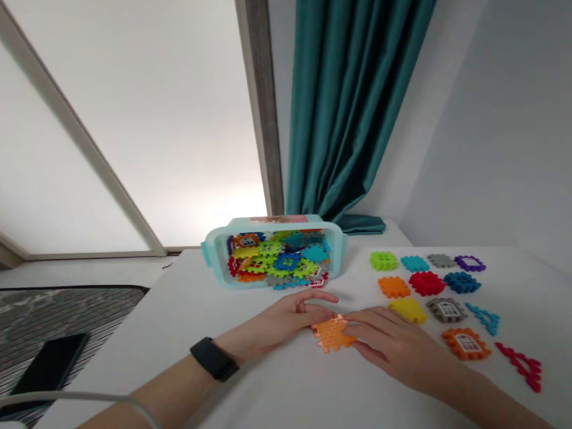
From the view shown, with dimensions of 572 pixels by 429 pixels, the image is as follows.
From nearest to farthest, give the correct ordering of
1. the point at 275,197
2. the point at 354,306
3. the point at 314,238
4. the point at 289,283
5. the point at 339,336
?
the point at 339,336 → the point at 354,306 → the point at 289,283 → the point at 314,238 → the point at 275,197

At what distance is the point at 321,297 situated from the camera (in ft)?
1.09

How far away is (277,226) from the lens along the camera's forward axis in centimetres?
42.3

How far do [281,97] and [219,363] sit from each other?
1008 millimetres

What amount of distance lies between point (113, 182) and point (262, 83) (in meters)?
0.94

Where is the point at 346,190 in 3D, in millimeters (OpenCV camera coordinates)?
(257, -134, 919)

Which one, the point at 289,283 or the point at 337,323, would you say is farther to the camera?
the point at 289,283

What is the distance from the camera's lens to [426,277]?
1.356 feet

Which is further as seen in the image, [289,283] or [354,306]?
[289,283]

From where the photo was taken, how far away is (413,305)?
14.46 inches

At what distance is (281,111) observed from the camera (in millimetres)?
907

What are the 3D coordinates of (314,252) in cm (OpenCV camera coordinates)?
(6.5, 11.0, 47.9)

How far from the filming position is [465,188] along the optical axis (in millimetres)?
801

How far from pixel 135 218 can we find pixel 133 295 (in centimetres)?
88.1

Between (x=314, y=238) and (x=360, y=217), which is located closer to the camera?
(x=314, y=238)

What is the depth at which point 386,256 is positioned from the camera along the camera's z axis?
1.583 feet

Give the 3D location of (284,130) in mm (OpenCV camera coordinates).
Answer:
(0, -450, 945)

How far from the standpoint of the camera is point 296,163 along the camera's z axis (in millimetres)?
878

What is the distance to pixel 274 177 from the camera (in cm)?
108.3

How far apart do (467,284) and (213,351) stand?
46.5 cm

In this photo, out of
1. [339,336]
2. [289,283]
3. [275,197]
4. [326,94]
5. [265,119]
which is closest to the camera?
[339,336]

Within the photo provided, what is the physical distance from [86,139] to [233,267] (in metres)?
1.09

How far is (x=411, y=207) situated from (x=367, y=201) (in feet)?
0.75
